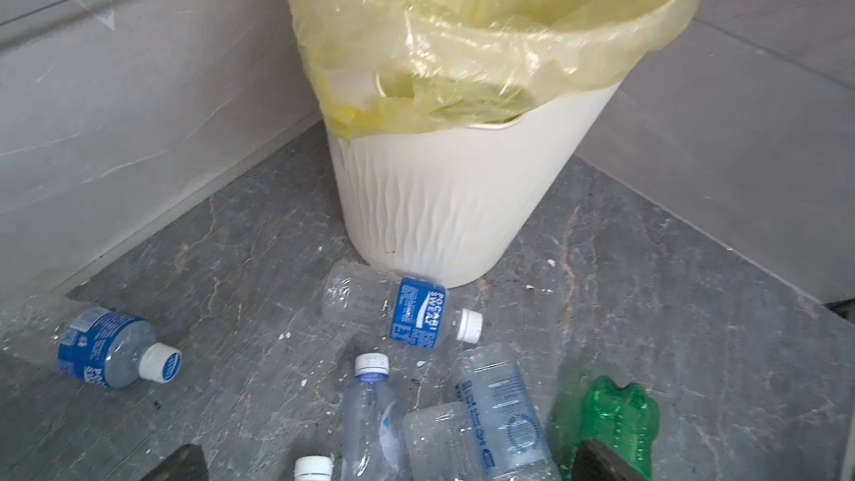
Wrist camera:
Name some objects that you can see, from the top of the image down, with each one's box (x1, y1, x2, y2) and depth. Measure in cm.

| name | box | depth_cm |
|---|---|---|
| white trash can | [329, 85, 618, 287] | 30.4 |
| clear plastic bottle | [322, 261, 483, 348] | 36.3 |

